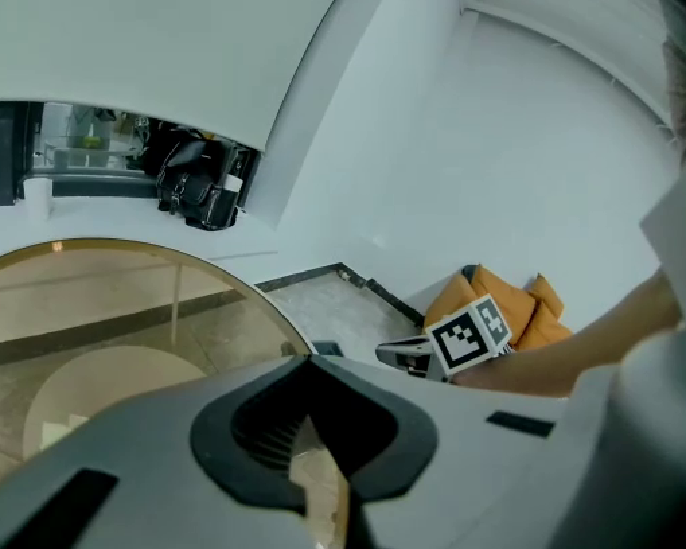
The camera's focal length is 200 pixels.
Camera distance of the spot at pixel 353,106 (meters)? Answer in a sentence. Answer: The estimated depth of the spot at pixel 353,106 from the camera is 0.700 meters.
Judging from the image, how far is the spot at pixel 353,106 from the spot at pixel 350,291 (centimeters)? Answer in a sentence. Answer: Going straight from the spot at pixel 353,106 to the spot at pixel 350,291 covers 124.0 centimeters.
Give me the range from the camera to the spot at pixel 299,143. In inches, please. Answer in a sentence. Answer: The estimated depth of the spot at pixel 299,143 from the camera is 26.7 inches.
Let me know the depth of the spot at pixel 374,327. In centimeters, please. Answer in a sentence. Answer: The distance from the camera to the spot at pixel 374,327 is 135.8 centimeters.
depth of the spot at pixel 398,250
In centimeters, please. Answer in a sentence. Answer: The distance from the camera to the spot at pixel 398,250 is 164.3 centimeters.
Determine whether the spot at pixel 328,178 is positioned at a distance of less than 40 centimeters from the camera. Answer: no
